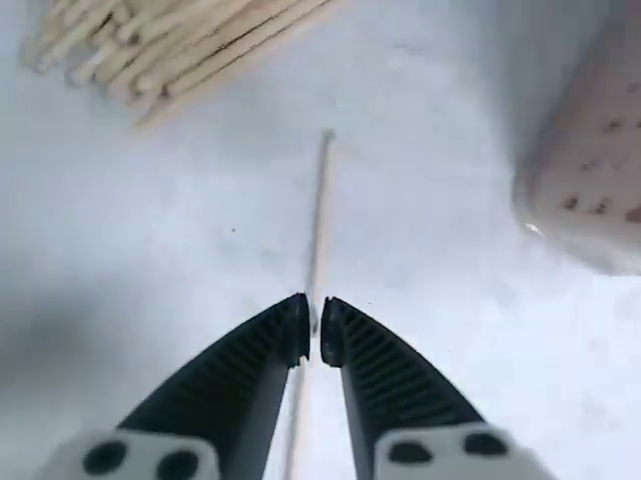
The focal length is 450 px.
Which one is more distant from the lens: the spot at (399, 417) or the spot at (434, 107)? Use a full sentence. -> Between the spot at (399, 417) and the spot at (434, 107), the object deeper in the scene is the spot at (434, 107).
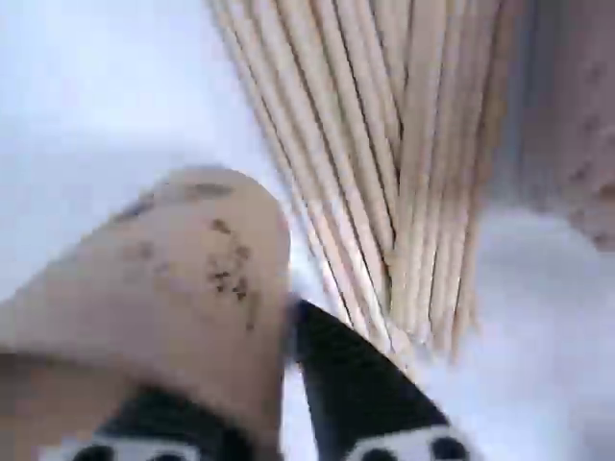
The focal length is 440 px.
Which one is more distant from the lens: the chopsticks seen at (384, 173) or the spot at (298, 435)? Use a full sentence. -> Between the chopsticks seen at (384, 173) and the spot at (298, 435), the object deeper in the scene is the spot at (298, 435).
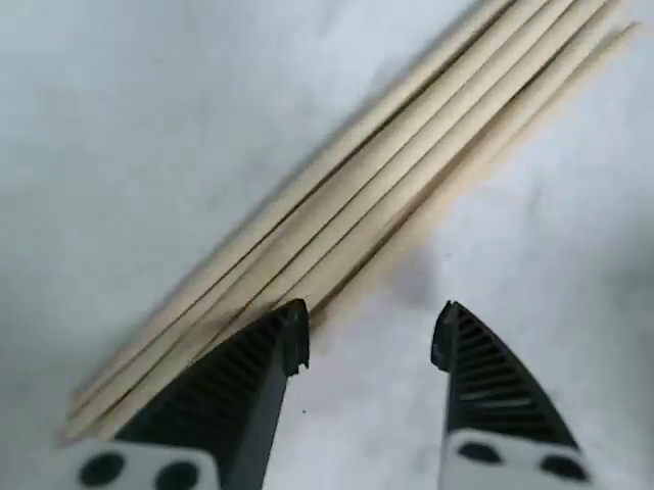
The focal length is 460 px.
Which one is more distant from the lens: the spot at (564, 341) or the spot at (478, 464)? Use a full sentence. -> Between the spot at (564, 341) and the spot at (478, 464), the object deeper in the scene is the spot at (564, 341).
